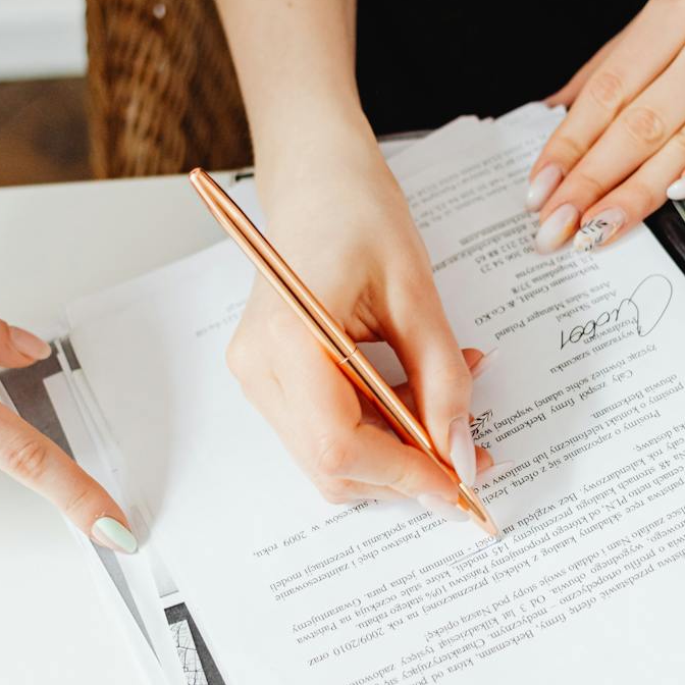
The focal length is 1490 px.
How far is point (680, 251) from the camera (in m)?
0.49
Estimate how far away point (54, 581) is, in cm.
46.6
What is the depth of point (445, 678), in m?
0.41
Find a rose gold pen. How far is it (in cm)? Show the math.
Position in the image: (329, 335)
Opposite edges: (192, 171), (497, 531)
Apparent size = sqrt((497 - 192)^2 + (531 - 171)^2) = 472 px
Physical size: about 13.6 cm
Depth = focal length * physical size / apparent size = 1490 * 13.6 / 472 = 42.9 cm
